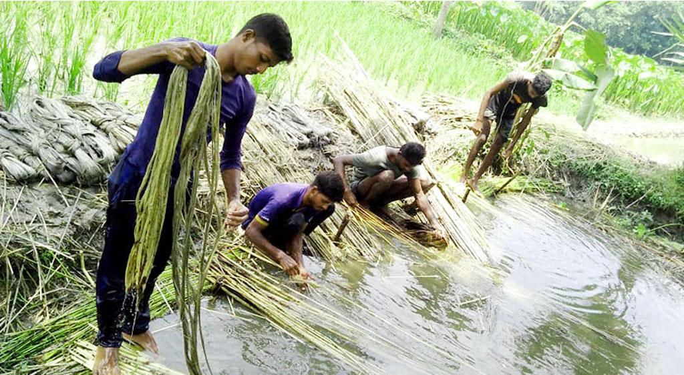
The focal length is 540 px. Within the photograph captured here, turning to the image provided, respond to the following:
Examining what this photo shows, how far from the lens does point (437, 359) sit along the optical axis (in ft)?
9.30

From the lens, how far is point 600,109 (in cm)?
1166

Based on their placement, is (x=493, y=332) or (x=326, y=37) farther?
(x=326, y=37)

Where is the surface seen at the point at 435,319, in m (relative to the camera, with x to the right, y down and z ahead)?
(0.57, 0.81, 3.28)

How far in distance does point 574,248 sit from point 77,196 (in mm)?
4544

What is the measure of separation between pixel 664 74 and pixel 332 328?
1502cm

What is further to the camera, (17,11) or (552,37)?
(552,37)

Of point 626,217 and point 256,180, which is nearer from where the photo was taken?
point 256,180

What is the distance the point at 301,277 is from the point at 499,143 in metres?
3.73

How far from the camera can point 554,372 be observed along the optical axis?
3.07m

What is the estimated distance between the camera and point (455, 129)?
718 cm

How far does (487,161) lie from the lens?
6.02m

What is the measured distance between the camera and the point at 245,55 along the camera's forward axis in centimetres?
180

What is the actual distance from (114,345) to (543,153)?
671cm

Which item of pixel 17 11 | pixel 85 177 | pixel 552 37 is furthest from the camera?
pixel 552 37

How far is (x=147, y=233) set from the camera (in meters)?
1.74

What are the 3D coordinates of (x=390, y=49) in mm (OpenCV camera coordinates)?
(702, -2009, 7758)

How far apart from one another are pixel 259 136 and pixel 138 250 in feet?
7.71

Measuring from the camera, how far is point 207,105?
65.0 inches

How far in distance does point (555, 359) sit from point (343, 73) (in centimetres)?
354

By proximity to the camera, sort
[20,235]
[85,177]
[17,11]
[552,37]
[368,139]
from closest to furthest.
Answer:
[20,235] → [85,177] → [17,11] → [368,139] → [552,37]

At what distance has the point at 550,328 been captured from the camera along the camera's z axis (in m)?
3.56

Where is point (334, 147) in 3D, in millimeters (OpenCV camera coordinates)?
(-71, -373, 4945)
